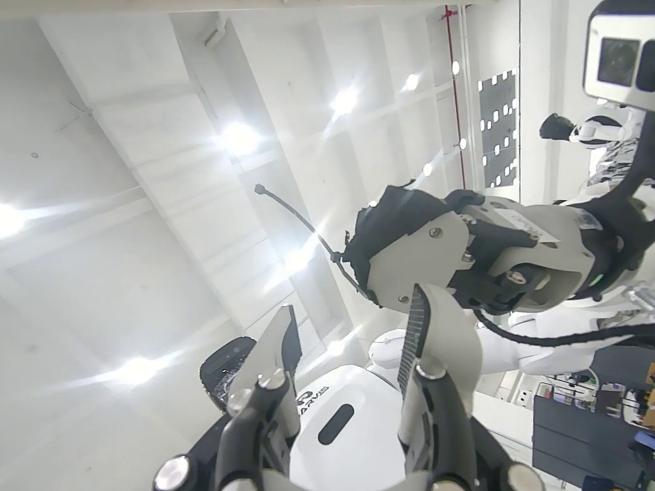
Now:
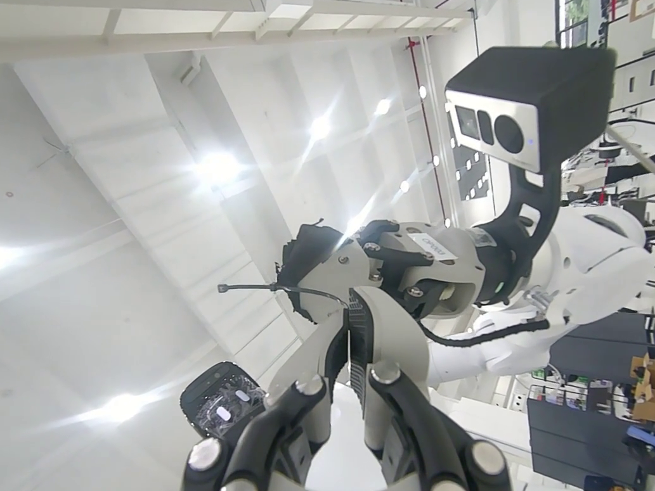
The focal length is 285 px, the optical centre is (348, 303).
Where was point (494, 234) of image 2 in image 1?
[598, 216]
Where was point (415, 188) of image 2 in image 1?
[438, 172]
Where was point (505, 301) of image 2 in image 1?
[596, 297]
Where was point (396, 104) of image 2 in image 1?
[426, 79]
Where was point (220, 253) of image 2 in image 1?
[237, 228]
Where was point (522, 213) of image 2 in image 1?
[636, 194]
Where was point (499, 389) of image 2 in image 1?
[505, 384]
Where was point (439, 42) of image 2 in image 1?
[478, 13]
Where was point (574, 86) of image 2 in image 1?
out of view
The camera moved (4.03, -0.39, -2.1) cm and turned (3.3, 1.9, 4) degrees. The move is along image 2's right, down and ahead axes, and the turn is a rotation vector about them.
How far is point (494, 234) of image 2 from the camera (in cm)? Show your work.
Match in image 1: (598, 216)
Lens distortion: small
Without the rotation = (598, 216) rotated by (-3.3, -1.9, -4) degrees = (572, 220)
Disparity in x = 572 - 494 = 78 px
Pixels from centre = 572 - 348 = 224 px
Depth = (focal length · move right - pixels from centre · move ahead) / disparity = (285 · 4.03 - 224 · (-2.1)) / 78 = (1148.55 - (-470.4)) / 78 = 1618.95 / 78 = 20.8 cm
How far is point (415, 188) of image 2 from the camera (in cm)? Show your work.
Match in image 1: (438, 172)
Lens distortion: small
Without the rotation = (438, 172) rotated by (-3.3, -1.9, -4) degrees = (417, 187)
Disparity in x = 417 - 415 = 2 px, too small to triangulate
Estimated depth ≈ 592.5 cm
